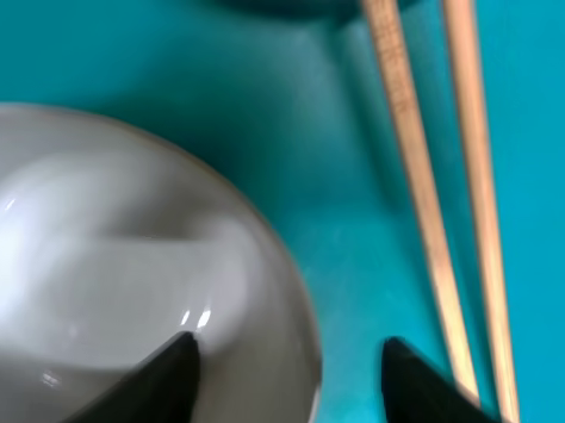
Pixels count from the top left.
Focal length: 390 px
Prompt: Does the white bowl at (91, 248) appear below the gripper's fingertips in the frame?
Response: no

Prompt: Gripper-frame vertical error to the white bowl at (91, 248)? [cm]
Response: up 0.7 cm

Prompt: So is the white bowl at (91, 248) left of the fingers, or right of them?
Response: left

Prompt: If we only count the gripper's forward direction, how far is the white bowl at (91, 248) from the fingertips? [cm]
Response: 3.8 cm

